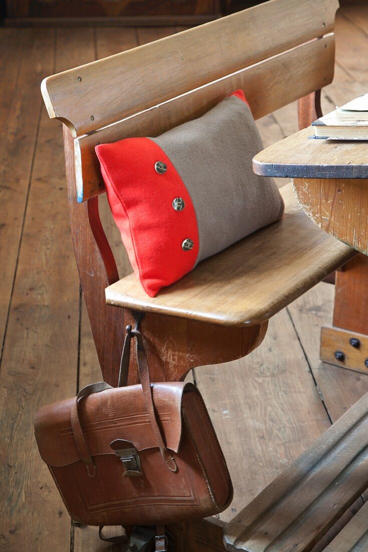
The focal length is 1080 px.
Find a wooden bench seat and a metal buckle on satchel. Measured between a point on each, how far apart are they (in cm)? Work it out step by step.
Wooden bench seat: at (246, 274), depth: about 207.7 cm
Metal buckle on satchel: at (127, 457), depth: about 195.4 cm
Difference across the image: about 40.1 cm
Depth difference = 207.7 - 195.4 = 12.3 cm
Distance = sqrt(difference across the image^2 + depth difference^2) = sqrt(40.1^2 + 12.3^2) = 41.9 cm
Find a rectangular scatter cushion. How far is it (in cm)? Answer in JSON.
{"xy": [188, 191], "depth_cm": 205.1}
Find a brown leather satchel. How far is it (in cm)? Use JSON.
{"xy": [134, 451], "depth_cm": 194.4}
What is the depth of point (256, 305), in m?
1.940
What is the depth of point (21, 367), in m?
2.726
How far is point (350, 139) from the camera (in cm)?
178.6
